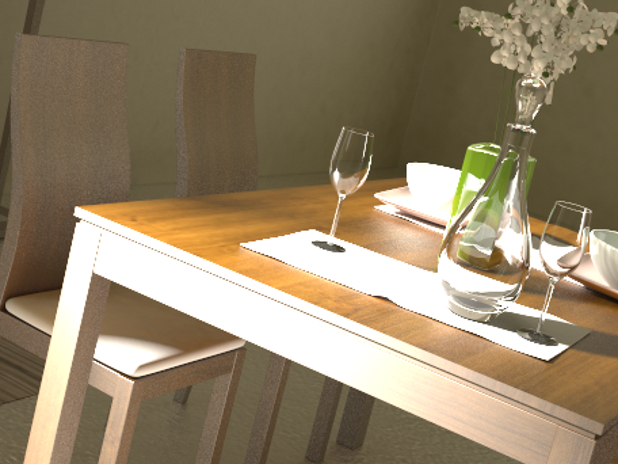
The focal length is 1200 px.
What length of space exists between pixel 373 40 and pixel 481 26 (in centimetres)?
541

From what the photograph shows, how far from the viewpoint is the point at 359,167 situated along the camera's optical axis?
224 cm

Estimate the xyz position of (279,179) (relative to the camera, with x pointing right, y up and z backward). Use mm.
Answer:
(-170, 308, -7061)

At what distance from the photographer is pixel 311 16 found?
22.5 feet

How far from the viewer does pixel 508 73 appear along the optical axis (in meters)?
8.06

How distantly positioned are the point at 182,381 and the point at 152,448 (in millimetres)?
684

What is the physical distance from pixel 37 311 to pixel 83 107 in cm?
47

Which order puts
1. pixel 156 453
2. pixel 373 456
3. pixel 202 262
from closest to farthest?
pixel 202 262
pixel 156 453
pixel 373 456

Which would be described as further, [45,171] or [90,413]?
[90,413]

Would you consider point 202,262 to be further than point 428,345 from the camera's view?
Yes

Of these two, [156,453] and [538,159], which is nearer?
[156,453]

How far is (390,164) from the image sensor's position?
8.44m

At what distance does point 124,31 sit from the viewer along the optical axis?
217 inches

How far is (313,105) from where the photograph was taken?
23.7 ft

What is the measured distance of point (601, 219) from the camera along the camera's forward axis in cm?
782

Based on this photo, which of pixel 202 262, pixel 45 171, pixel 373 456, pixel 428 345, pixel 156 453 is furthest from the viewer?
pixel 373 456

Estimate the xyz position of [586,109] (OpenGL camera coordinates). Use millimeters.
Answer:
(1820, 805, -7805)

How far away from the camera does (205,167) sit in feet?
10.2

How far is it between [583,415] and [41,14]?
3350 mm

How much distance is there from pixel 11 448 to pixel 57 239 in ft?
2.05

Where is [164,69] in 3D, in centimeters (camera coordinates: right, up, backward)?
(-71, 79, -587)

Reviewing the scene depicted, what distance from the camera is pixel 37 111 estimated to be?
8.40 ft

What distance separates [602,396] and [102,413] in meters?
1.79
